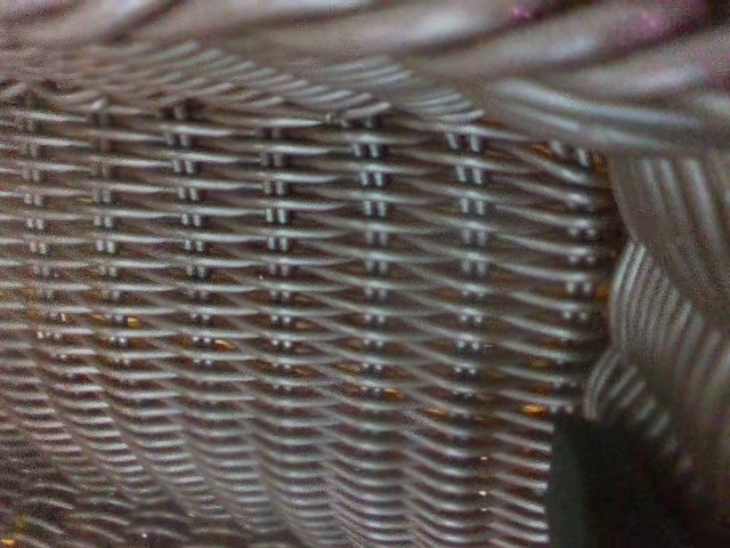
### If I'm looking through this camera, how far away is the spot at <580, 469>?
10.7 cm.

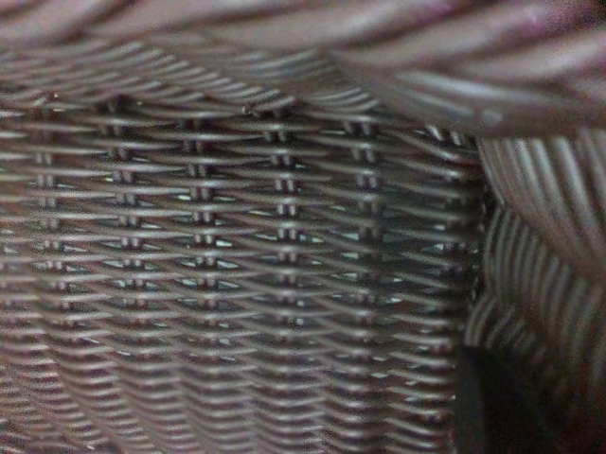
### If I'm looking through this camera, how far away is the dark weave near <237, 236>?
16.6 cm.

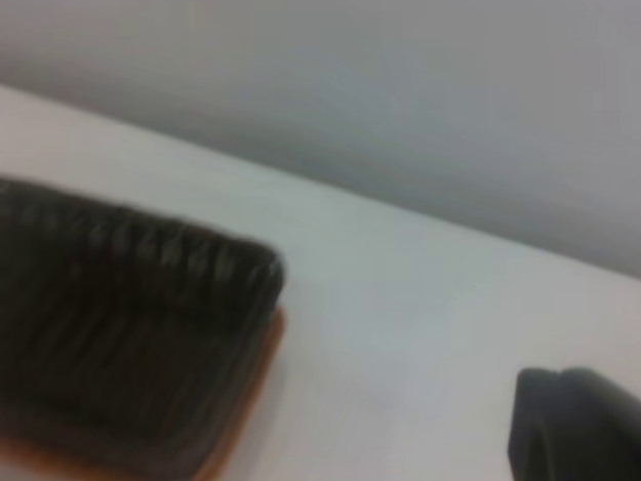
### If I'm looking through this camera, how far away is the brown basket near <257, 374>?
47.5 cm.

